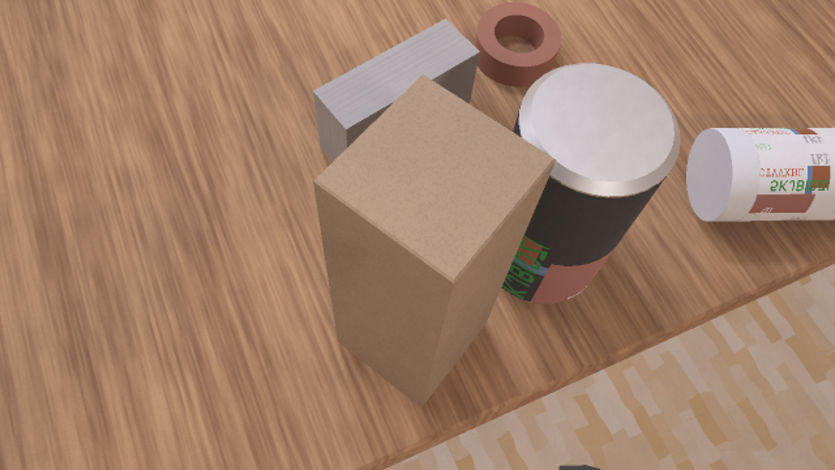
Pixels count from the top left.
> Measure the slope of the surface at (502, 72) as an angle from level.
90 deg
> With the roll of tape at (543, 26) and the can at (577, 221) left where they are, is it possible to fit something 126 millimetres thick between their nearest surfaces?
no
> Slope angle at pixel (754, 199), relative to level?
62 deg
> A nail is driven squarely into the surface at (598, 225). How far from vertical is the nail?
90 deg
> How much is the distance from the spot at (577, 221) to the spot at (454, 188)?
89 millimetres
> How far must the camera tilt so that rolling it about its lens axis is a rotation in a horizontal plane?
27 deg
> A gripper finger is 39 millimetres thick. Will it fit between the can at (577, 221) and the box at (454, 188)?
no
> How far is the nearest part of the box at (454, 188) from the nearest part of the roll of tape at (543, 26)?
143 millimetres
